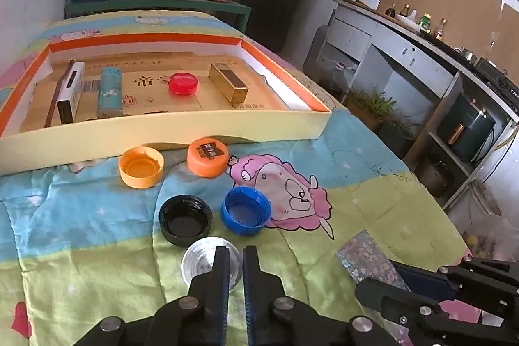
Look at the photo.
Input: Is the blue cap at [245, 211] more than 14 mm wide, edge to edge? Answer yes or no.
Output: yes
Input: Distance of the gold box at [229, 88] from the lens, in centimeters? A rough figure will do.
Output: around 25 cm
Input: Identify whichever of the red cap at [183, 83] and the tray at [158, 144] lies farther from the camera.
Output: the red cap
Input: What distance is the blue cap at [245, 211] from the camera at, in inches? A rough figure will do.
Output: around 6 in
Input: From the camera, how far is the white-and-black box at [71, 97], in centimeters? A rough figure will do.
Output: around 17 cm
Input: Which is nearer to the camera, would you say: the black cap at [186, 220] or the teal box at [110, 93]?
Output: the black cap
